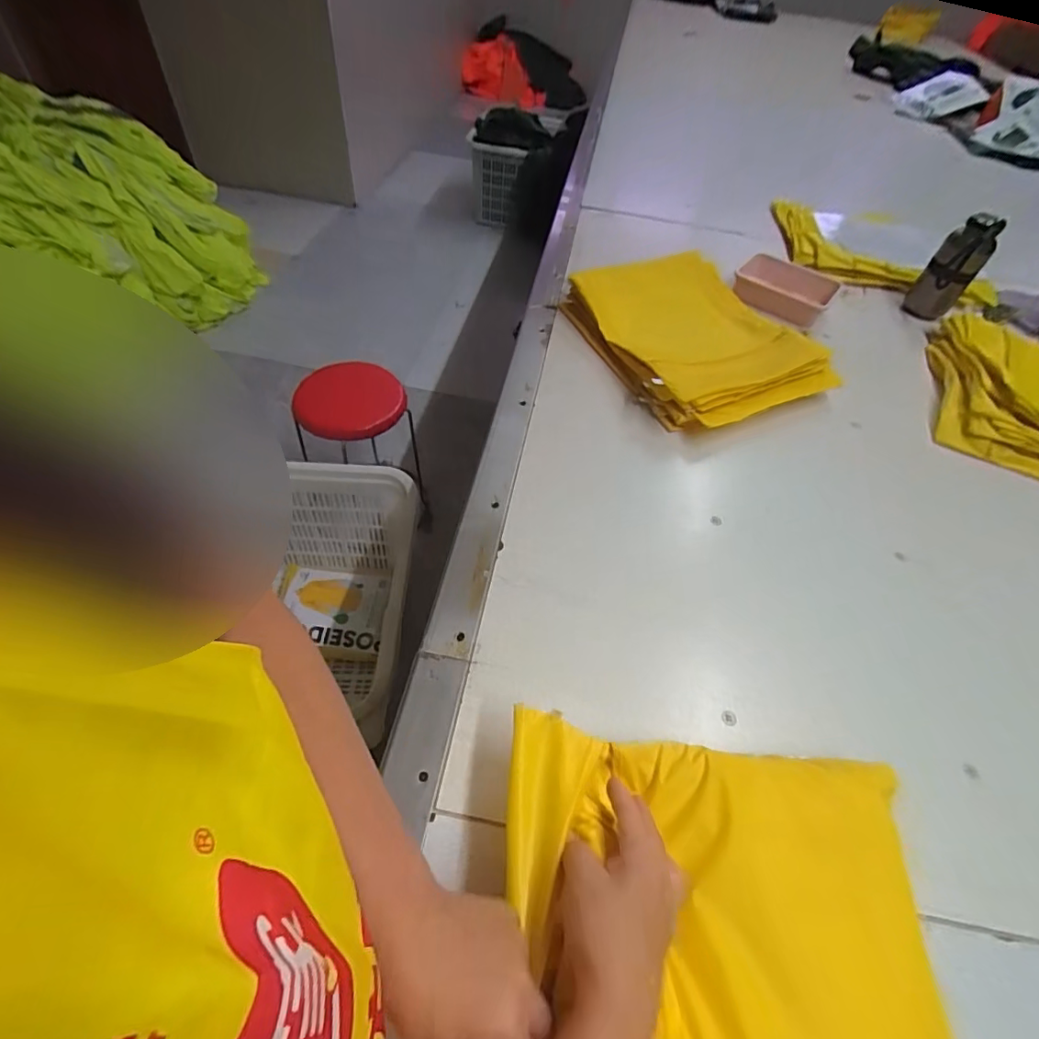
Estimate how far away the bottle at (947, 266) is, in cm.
96.4
